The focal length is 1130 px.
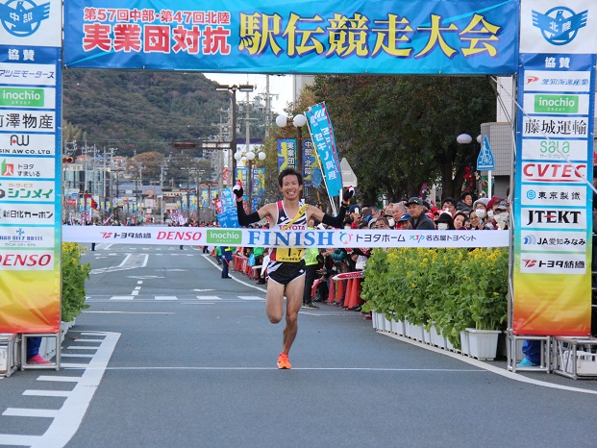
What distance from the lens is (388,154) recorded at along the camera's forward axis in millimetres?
42888

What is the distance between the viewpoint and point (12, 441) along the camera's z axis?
7.23 m

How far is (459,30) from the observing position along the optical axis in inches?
458

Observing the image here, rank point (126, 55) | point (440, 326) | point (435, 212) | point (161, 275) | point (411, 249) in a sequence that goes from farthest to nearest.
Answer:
point (161, 275) > point (435, 212) > point (411, 249) > point (440, 326) > point (126, 55)

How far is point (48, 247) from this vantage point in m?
11.3

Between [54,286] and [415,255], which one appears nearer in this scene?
[54,286]

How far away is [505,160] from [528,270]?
964 inches

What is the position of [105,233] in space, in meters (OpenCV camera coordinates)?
(-2.00, 0.09, 11.64)

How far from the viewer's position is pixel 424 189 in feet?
140

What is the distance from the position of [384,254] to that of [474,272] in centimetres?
510

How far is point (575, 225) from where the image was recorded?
38.3 feet

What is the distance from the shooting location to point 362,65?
11.5 meters

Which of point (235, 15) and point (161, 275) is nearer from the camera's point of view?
point (235, 15)

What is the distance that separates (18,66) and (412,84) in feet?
99.3

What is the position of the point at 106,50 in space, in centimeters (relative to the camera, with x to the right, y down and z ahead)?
(-192, -173, 1125)

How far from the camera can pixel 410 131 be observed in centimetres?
4179

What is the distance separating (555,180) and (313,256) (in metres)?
13.7

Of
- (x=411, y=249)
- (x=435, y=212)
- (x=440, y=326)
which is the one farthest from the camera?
(x=435, y=212)

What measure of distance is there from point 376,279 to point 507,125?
58.2 ft

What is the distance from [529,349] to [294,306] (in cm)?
254

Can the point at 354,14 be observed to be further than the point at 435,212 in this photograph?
No

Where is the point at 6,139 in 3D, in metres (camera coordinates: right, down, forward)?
(-2.90, -0.84, 11.20)

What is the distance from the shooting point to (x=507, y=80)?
25193 millimetres
